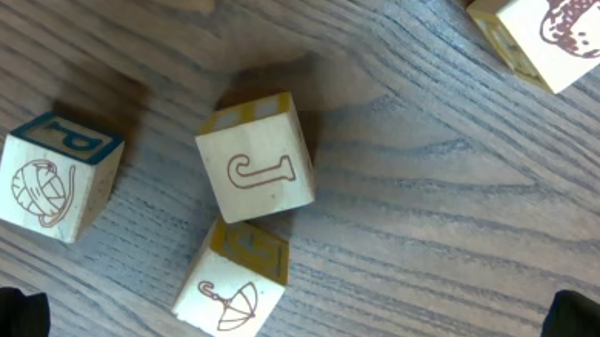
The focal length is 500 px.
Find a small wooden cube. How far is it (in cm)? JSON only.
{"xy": [60, 159], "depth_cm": 15.6}
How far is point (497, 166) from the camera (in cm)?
18.0
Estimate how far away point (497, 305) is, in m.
0.198
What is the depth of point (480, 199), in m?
0.184
